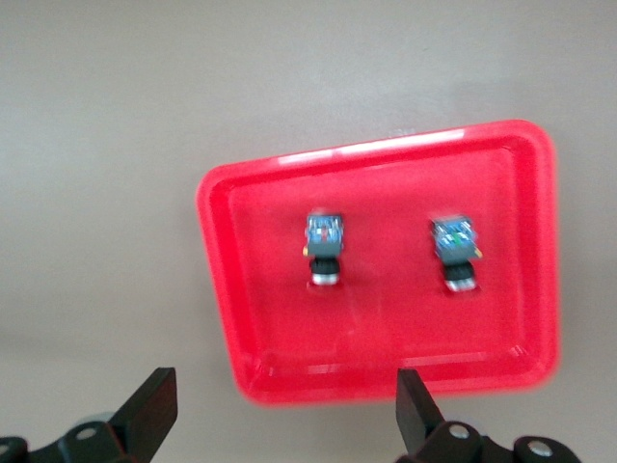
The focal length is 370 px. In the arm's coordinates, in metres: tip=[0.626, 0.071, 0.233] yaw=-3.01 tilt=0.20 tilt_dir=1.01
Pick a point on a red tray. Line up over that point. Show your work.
Red tray: at (305, 342)
Where the gripper would land: (327, 251)
Error right in the picture ≈ -0.028 m
Error up in the picture ≈ -0.114 m
Picture right, in the arm's axes = (cos(yaw), sin(yaw)) = (cos(-3.01), sin(-3.01)) = (-0.991, -0.131)
Picture up, in the arm's axes = (-sin(yaw), cos(yaw)) = (0.131, -0.991)
Move = error right · picture right + error up · picture up = -0.028 · (-0.991, -0.131) + (-0.114) · (0.131, -0.991) = (0.013, 0.117) m
New position = tip + move = (0.626, 0.071) + (0.013, 0.117) = (0.639, 0.188) m
Distance to move = √(0.013² + 0.117²) = 0.118 m
Already lined up (within 0.02 m)? 0.118 ≥ 0.02, so no
